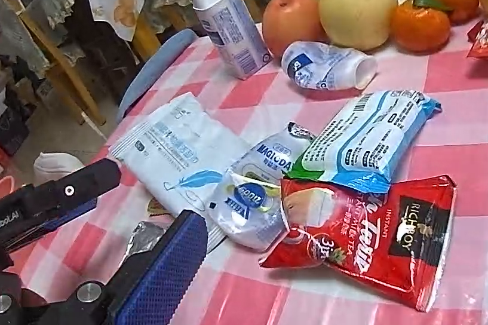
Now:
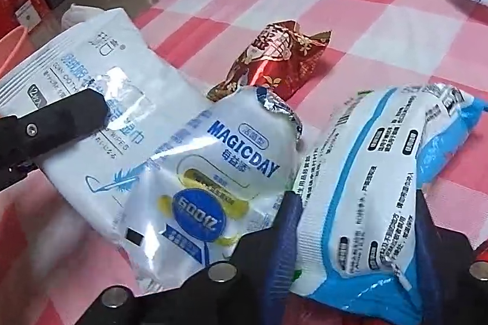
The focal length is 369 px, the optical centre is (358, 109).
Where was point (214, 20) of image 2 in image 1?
hidden
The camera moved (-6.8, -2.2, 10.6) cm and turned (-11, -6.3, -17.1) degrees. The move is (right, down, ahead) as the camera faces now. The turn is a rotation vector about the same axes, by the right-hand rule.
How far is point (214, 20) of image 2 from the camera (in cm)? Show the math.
Same point in image 1: hidden, so can't triangulate
Estimated depth ≈ 28.2 cm
